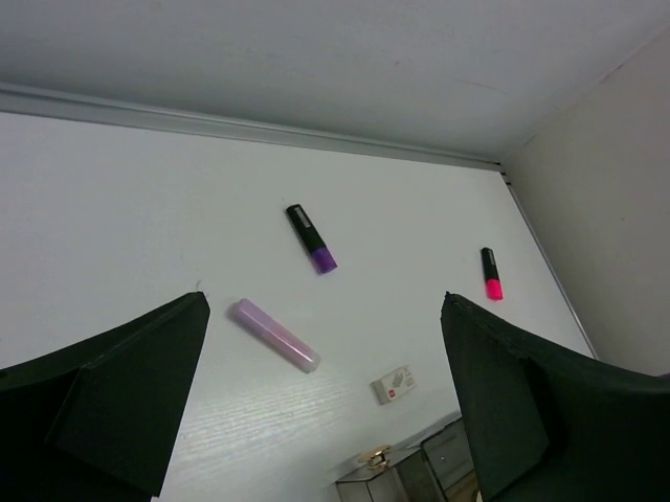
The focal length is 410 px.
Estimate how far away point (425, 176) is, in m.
0.80
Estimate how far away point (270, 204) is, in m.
0.57
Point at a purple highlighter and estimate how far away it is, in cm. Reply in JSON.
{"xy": [321, 258], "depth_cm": 55.3}
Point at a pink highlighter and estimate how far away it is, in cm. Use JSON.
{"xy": [247, 314], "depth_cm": 45.9}
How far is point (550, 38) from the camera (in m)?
0.70
